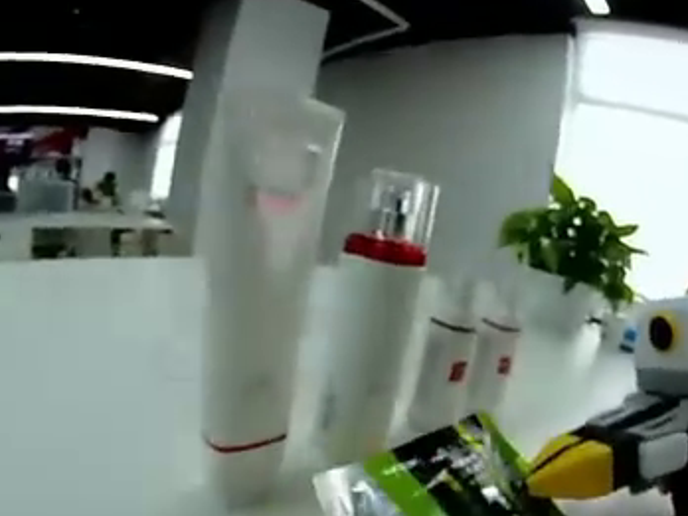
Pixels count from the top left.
**Question:** Checking: how far is the glossy green-and-black sachet @ <469, 507> from my camera right now, in m?
**Answer:** 0.15 m

**Question:** Of the two, point <24, 250> and point <202, 91>, which is closest to the camera?
**Answer:** point <24, 250>

**Question:** What depth does the camera see point <491, 254> at, in m?
**Answer:** 2.62 m

**Question:** Which one is closer up, point <639, 157> or point <143, 174>?
**Answer:** point <639, 157>

